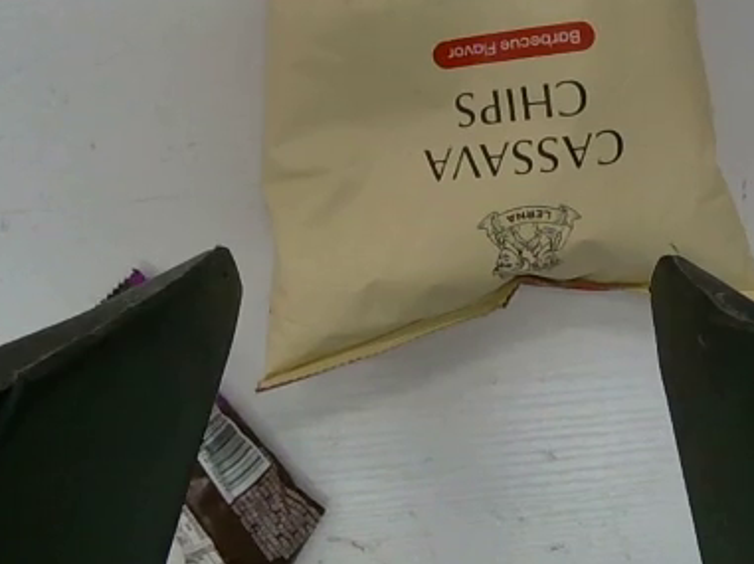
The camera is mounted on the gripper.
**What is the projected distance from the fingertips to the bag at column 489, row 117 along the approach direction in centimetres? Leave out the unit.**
9.1

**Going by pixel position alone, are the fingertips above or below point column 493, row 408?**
above

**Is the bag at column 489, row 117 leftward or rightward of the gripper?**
right

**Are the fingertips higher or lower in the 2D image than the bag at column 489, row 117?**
lower

